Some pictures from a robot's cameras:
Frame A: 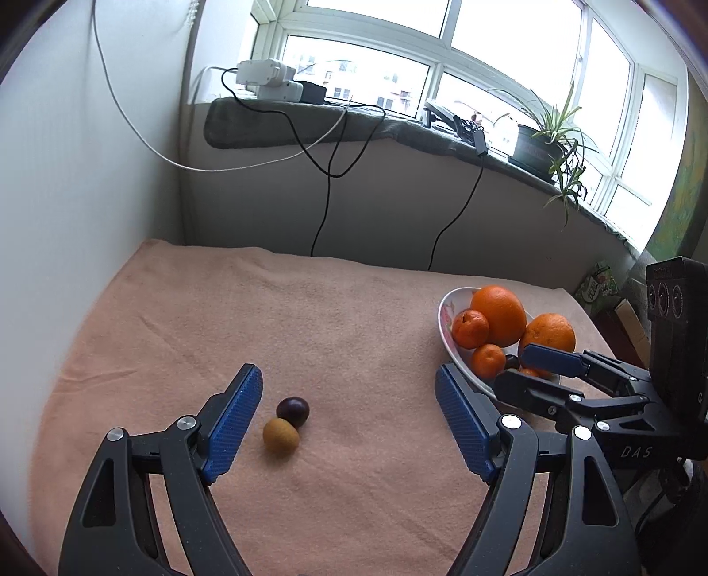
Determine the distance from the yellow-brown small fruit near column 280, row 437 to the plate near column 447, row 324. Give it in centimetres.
20.4 centimetres.
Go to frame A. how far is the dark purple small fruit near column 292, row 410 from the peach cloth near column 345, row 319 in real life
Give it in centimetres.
12.4 centimetres.
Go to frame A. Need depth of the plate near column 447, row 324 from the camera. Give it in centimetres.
28.1 centimetres.
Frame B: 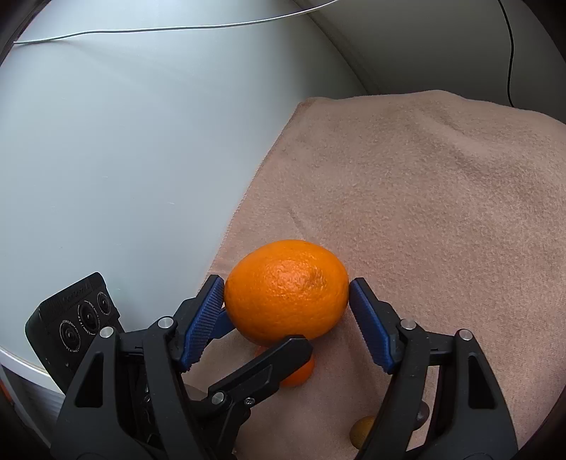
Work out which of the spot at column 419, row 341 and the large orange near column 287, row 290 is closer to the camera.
The spot at column 419, row 341.
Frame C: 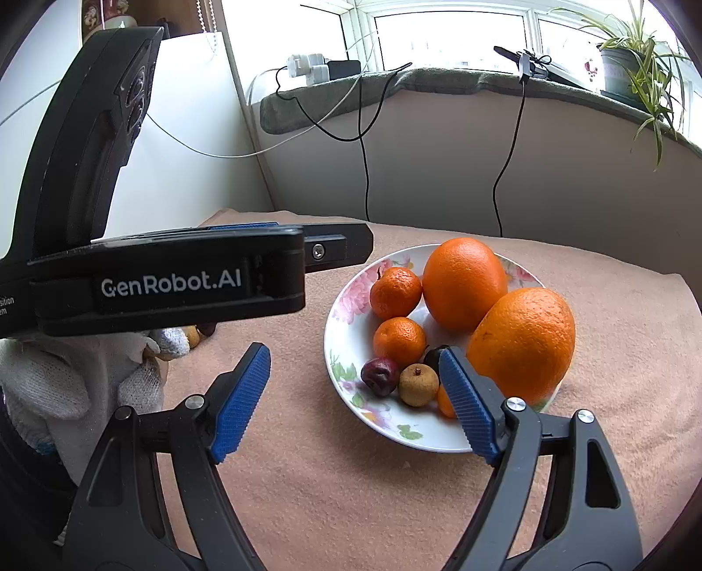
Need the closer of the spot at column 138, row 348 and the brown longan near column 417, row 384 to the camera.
The spot at column 138, row 348.
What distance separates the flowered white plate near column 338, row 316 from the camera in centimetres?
20.2 centimetres.
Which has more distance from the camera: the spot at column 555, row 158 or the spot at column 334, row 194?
The spot at column 334, row 194.
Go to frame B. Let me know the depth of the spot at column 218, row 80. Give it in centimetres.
18.4 centimetres.
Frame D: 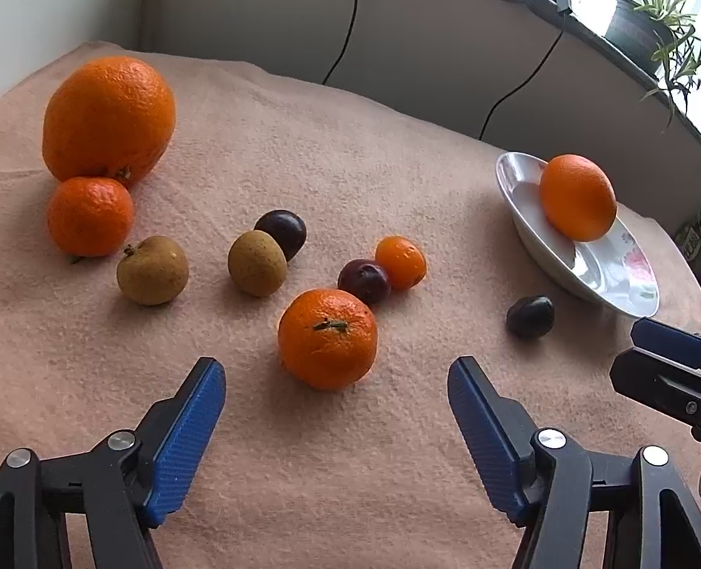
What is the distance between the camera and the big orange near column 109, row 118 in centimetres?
13.2 centimetres.
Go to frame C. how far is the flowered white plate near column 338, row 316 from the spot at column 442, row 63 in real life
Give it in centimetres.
118.4 centimetres.
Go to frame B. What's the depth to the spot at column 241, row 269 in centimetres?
10.5 centimetres.
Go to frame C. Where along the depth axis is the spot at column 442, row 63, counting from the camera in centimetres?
82.4 centimetres.
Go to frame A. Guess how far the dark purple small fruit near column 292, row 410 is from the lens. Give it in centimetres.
18.3 centimetres.
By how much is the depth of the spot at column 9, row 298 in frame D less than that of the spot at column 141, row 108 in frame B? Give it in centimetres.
3.3 centimetres.
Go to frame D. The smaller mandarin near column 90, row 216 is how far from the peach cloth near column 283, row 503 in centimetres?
13.0 centimetres.
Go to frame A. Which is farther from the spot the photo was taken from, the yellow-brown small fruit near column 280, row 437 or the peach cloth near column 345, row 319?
The peach cloth.
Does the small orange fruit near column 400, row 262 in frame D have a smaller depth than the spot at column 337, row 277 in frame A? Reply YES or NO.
YES.
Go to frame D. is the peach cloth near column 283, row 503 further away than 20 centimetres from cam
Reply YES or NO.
NO.
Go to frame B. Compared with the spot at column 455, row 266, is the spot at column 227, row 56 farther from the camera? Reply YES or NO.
YES.
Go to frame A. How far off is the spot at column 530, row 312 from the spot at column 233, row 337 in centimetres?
43.6 centimetres.
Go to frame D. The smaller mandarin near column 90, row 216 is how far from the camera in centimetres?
12.8 centimetres.
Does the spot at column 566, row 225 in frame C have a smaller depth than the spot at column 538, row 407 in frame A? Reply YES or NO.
NO.
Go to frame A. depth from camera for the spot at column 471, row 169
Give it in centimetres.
43.6 centimetres.
